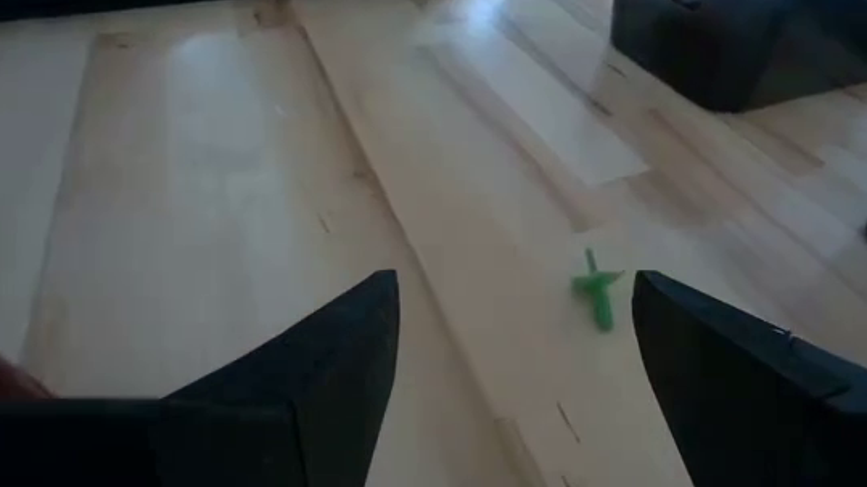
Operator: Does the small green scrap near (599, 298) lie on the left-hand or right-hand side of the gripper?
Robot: right
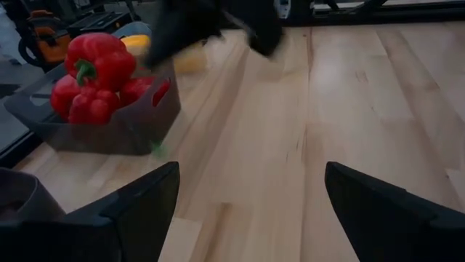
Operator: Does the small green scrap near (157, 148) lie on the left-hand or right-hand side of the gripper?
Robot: left
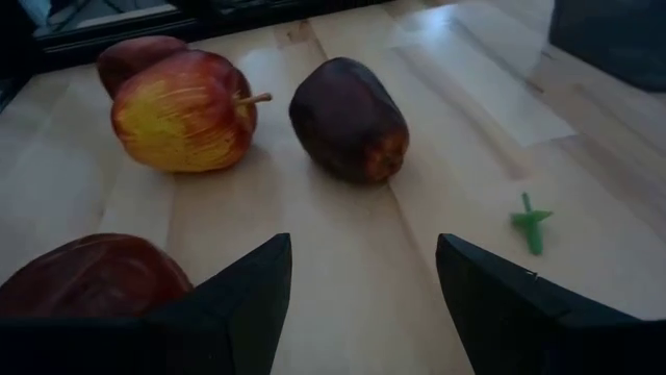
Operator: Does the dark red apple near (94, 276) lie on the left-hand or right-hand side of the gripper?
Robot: left
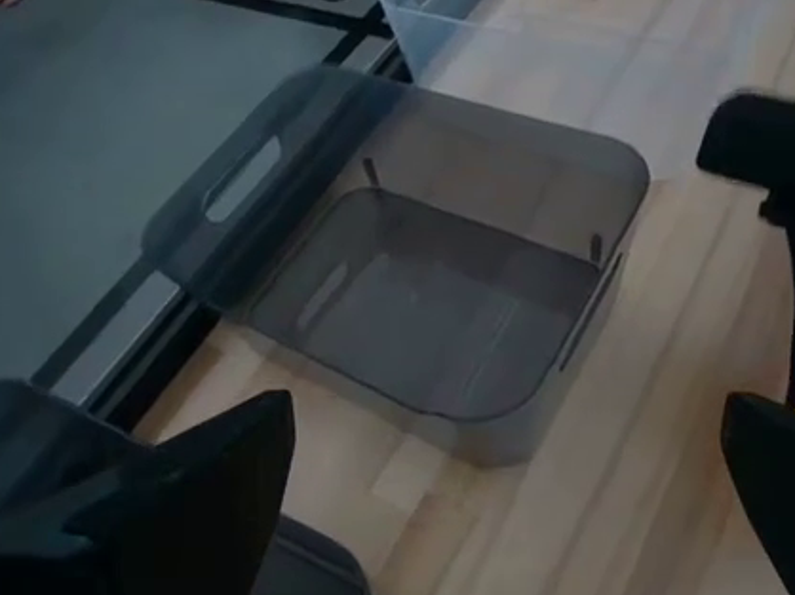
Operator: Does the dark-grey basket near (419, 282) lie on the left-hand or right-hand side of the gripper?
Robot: left
